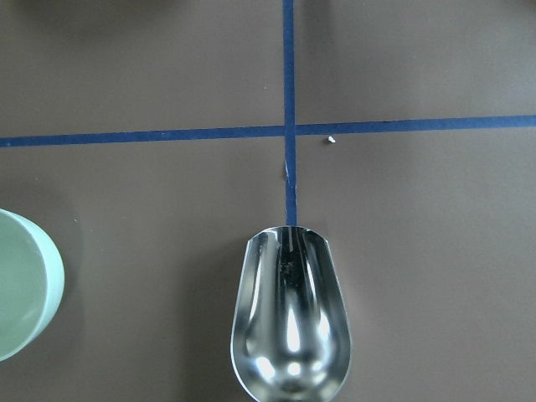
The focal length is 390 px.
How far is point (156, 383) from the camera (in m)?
0.364
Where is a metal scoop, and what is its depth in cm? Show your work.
Position in the image: (291, 342)
Edge pixels: (234, 314), (345, 314)
Size in the image = 345 − 234 = 111 px
Physical size ≈ 9.3 cm
Distance from the camera = focal length × physical size ÷ size in the image = 390 × 9.3 ÷ 111 = 32.7 cm
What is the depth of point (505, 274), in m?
0.334
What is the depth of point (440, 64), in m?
0.350
